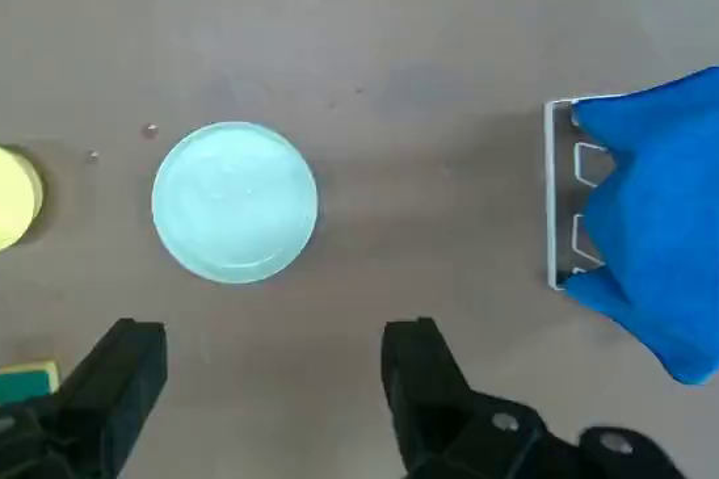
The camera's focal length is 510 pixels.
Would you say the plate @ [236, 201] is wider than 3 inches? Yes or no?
Yes
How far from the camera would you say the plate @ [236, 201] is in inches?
Estimated at 23.0 inches.
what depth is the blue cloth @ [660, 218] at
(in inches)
17.3 inches or so.
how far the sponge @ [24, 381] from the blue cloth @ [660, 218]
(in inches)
27.0 inches
